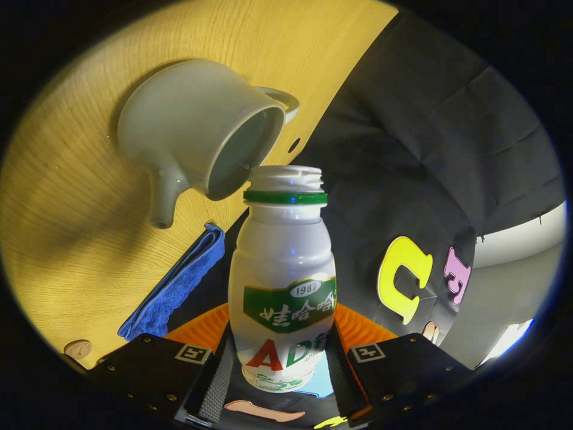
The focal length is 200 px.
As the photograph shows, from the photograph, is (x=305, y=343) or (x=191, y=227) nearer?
(x=305, y=343)

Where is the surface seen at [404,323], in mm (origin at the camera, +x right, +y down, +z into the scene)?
(438, 441, 488)

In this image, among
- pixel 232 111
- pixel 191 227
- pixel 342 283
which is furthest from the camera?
pixel 342 283

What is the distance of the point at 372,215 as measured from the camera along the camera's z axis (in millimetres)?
573

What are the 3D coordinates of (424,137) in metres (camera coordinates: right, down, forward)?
(0.570, -0.363, 0.570)

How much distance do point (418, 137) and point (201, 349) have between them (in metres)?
0.874

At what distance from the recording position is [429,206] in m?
0.597

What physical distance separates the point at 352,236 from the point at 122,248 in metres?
0.562

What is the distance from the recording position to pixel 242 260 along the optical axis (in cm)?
7.6

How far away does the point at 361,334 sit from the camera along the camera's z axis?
2.98 inches

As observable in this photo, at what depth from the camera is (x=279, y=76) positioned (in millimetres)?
181

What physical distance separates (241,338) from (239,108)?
0.121 m

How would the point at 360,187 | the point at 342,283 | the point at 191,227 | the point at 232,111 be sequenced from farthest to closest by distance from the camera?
the point at 360,187 → the point at 342,283 → the point at 191,227 → the point at 232,111

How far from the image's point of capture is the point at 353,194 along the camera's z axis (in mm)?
568

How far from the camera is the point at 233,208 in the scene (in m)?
0.431

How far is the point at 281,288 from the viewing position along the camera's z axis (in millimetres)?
68

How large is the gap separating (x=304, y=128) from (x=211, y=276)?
0.490 m

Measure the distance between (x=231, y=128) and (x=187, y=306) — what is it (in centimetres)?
49.1

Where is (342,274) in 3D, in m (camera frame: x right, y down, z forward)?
(0.160, 0.188, 0.497)

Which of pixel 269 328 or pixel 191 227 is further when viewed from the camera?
pixel 191 227

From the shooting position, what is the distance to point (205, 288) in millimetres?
414

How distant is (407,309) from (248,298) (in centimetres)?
71.8

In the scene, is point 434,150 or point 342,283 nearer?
point 342,283
